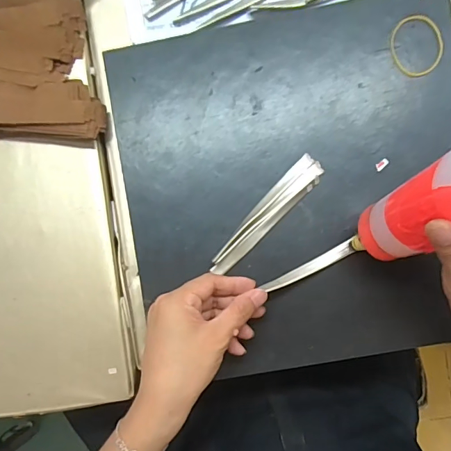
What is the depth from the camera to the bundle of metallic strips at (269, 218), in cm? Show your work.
Edges: (209, 270), (318, 161)
Actual size across the line of sight ≈ 13.4 cm
Apparent size = √((318 - 209)² + (270 - 161)²) = 154 px
Focal length ≈ 410 px
Distance from the camera = focal length · actual size / apparent size = 410 · 13.4 / 154 = 35.7 cm
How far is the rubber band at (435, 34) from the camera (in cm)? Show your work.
Edges: (416, 14), (416, 79)
Actual size across the line of sight ≈ 5.5 cm
Apparent size = 79 - 14 = 65 px
Distance from the camera = focal length · actual size / apparent size = 410 · 5.5 / 65 = 34.7 cm
